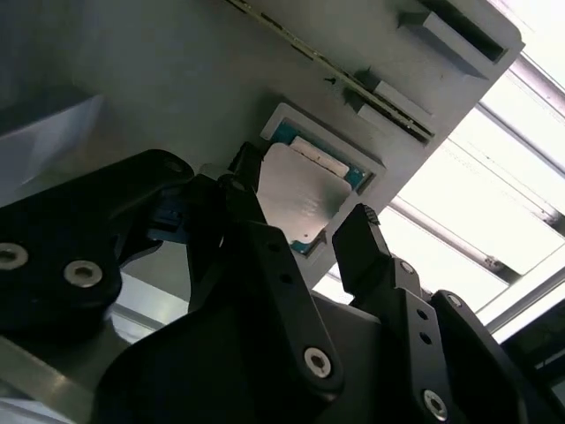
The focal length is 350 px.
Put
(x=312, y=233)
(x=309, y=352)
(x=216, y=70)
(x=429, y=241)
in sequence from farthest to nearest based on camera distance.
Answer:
(x=429, y=241), (x=312, y=233), (x=216, y=70), (x=309, y=352)

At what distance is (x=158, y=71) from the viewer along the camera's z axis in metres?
0.15

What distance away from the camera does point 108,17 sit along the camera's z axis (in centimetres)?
13.9

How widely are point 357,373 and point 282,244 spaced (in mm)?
36

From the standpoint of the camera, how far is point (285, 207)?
0.536ft

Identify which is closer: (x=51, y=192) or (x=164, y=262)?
(x=51, y=192)

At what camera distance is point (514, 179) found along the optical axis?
17.9cm

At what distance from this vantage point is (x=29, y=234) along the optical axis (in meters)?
0.07

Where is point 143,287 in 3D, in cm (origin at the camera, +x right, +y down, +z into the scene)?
(-8.5, 4.8, 21.5)

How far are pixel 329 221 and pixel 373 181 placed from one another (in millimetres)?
31

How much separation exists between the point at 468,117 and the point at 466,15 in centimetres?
5.7

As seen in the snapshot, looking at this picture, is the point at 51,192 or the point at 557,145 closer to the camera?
the point at 51,192

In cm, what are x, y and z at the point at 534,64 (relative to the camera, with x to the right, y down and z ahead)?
(11.2, -6.4, 15.3)

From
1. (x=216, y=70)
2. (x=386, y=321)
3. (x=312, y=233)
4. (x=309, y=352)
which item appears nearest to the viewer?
(x=309, y=352)

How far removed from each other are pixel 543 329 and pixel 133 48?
1698 millimetres

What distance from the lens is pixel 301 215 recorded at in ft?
0.54

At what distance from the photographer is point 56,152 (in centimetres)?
14.1

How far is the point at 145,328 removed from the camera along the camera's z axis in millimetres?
234

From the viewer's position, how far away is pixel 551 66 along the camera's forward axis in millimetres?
153

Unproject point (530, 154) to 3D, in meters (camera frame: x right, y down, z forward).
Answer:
(0.124, -0.028, 0.173)

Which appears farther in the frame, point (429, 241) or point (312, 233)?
point (429, 241)

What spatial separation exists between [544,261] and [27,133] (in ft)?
0.85

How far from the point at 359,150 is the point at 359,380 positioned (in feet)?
0.36
